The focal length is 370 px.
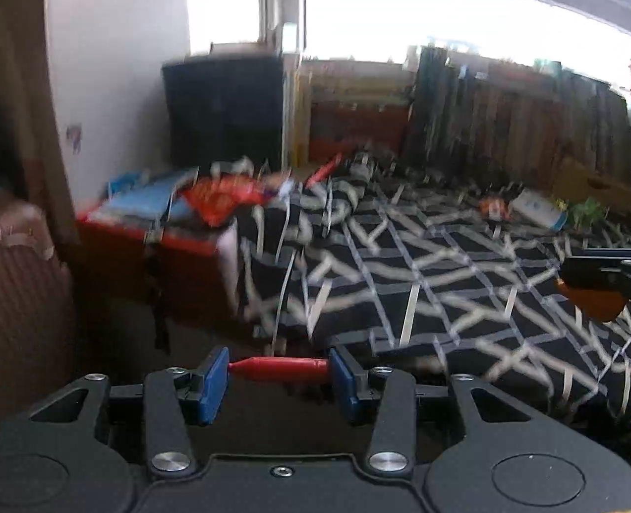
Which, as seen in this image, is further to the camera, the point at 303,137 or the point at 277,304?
the point at 303,137

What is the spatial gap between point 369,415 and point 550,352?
0.348 m

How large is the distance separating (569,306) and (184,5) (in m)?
0.785

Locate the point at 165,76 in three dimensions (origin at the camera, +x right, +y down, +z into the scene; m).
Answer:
(-0.242, -0.302, 0.528)

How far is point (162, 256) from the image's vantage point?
409mm

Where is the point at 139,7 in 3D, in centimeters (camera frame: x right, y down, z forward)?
(-27.1, -40.4, 44.6)

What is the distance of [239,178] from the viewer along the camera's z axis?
482 mm

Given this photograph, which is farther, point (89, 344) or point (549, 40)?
point (549, 40)

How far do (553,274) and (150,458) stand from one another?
1.830ft

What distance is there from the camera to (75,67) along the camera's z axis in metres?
0.387

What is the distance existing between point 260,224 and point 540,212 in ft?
1.816

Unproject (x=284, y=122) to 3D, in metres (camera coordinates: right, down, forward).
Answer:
(-0.047, -0.215, 0.567)

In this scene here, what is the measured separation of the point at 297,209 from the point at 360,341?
0.181m

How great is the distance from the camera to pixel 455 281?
0.441 meters

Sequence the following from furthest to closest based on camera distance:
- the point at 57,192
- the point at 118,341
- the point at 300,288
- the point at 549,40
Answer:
1. the point at 549,40
2. the point at 118,341
3. the point at 57,192
4. the point at 300,288

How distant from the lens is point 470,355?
336 mm

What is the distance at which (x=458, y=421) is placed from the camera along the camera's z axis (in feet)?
0.244

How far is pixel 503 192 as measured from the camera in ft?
2.311

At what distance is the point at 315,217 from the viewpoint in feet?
1.588

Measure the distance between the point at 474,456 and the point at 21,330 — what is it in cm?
49.9

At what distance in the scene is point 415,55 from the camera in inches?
28.02

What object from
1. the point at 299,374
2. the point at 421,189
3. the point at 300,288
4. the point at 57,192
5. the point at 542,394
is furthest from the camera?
the point at 421,189

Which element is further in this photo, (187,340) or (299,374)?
(187,340)
